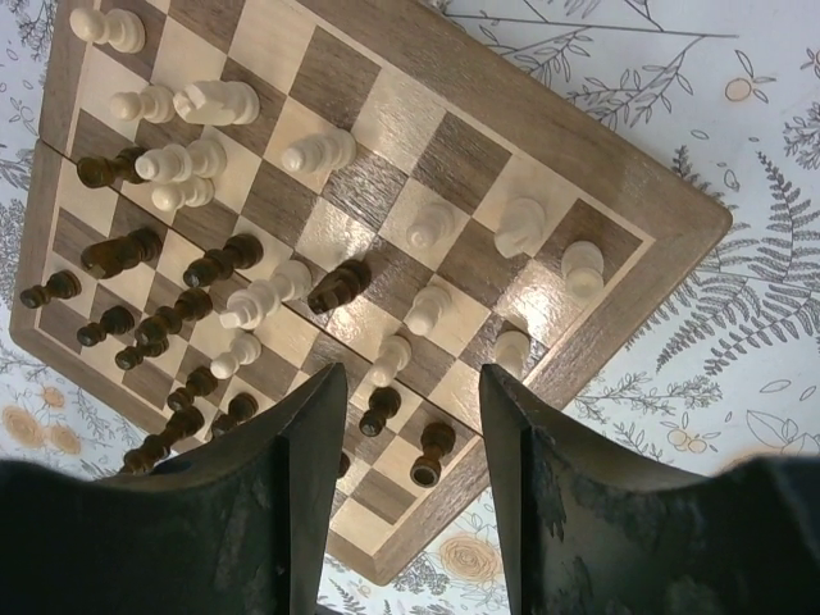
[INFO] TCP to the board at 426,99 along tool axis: 11 cm.
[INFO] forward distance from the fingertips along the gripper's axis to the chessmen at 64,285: 11 cm.
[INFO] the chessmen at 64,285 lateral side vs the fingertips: Left.
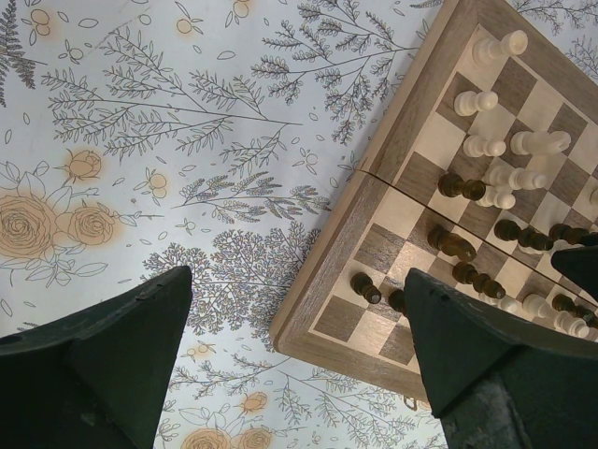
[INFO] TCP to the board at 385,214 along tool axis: 9 cm.
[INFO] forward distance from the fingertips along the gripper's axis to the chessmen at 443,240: 8 cm.
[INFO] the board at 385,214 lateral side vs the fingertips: Right.
